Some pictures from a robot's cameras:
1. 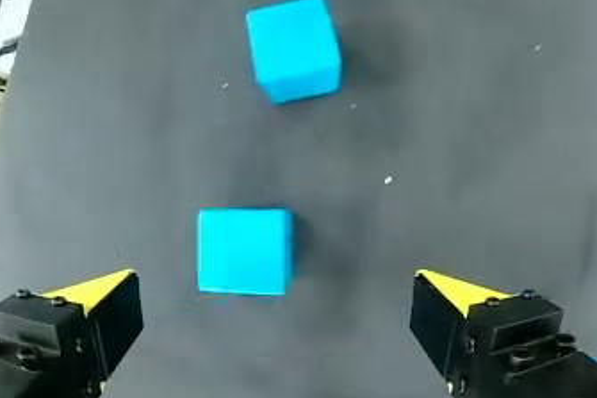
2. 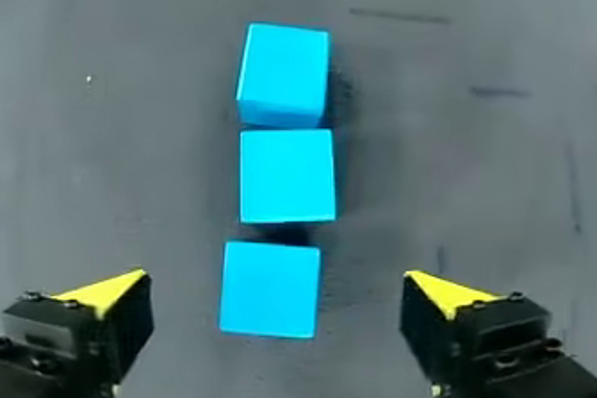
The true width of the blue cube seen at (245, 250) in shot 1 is 33 mm.
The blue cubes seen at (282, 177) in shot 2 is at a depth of 119 mm.
